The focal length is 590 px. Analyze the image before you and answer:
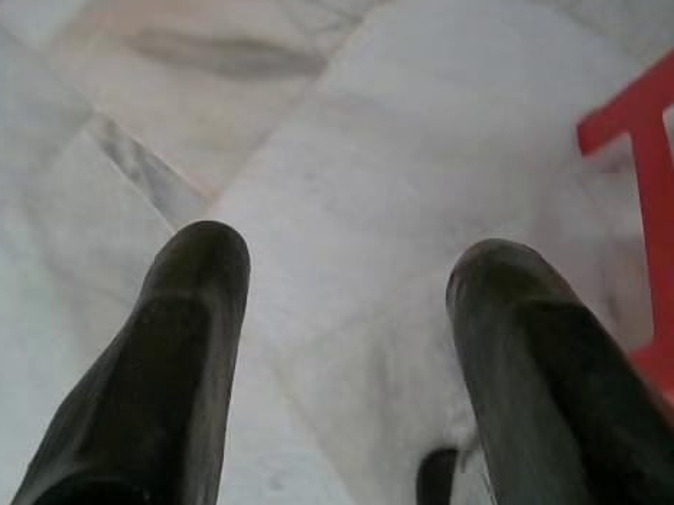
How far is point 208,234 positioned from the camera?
0.095 metres

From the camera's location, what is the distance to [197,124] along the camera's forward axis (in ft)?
2.291

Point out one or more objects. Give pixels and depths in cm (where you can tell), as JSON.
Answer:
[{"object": "stool", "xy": [667, 257], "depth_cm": 51.3}, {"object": "marble floor", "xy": [29, 156]}]

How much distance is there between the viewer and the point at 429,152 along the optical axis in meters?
0.679

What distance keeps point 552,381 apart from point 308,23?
0.736 meters

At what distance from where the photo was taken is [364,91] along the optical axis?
27.66 inches

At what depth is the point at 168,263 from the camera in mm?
86

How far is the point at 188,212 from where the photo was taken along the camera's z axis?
66.7cm

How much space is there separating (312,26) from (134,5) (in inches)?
9.69

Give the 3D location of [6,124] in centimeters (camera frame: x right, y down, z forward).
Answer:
(-42.6, -16.4, 73.1)

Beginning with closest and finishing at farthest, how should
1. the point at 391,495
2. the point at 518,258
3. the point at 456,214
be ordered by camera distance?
the point at 518,258 → the point at 391,495 → the point at 456,214

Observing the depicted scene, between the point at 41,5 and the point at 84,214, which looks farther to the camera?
the point at 41,5

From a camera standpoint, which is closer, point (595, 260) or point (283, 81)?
point (595, 260)

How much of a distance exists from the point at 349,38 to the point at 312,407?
0.443 meters

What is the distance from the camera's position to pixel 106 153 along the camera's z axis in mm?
695

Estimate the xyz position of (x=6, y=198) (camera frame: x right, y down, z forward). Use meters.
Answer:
(-0.402, -0.066, 0.693)

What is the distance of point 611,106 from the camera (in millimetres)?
608

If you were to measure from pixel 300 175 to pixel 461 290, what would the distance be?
1.930ft
